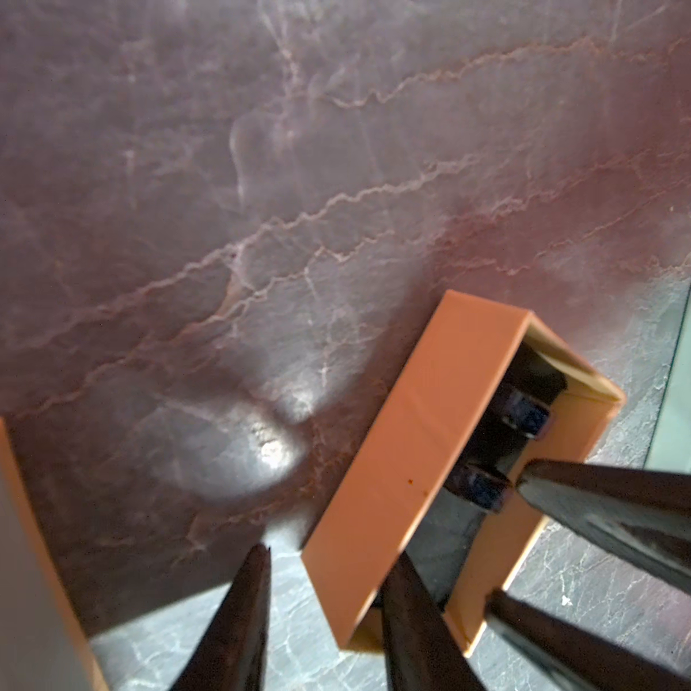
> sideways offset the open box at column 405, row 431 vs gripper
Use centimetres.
right: 1.8 cm
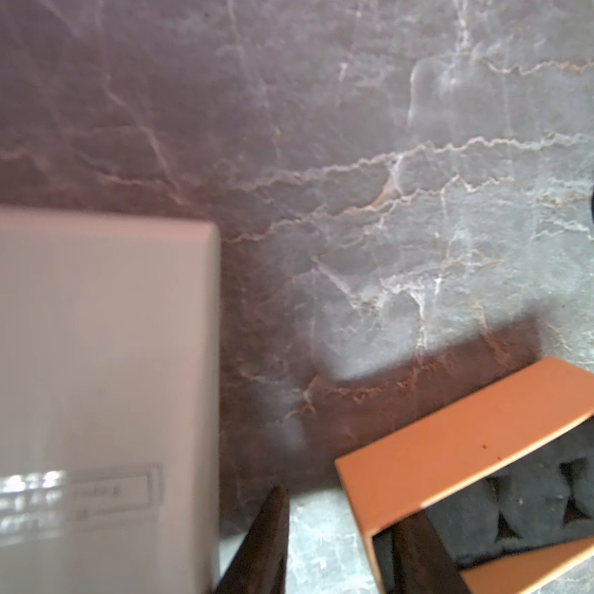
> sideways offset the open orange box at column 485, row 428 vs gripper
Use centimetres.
right: 3.9 cm
